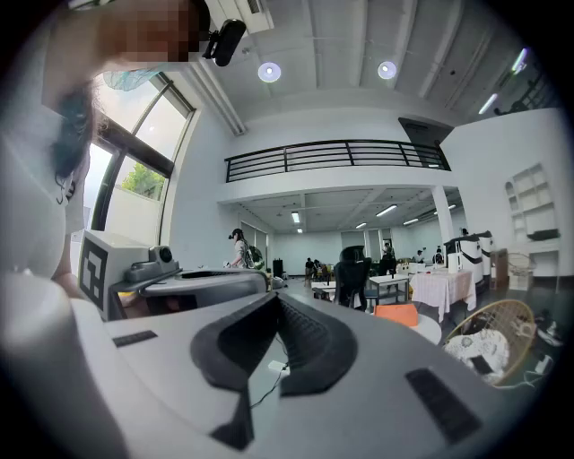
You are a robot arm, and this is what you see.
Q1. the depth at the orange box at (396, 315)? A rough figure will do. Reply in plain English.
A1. The camera is separated from the orange box at (396, 315) by 0.6 metres.

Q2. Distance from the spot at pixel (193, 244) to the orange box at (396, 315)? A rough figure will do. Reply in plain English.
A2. Measured in 3D, the distance from the orange box at (396, 315) to the spot at pixel (193, 244) is 2.8 metres.

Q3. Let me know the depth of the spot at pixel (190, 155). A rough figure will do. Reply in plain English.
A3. Relative to the camera, the spot at pixel (190, 155) sits at a depth of 2.1 metres.

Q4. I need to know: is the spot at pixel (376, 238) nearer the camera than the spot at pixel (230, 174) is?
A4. No

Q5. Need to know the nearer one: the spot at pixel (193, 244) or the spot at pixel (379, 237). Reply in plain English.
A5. Of the spot at pixel (379, 237) and the spot at pixel (193, 244), the one nearer the lens is the spot at pixel (193, 244).

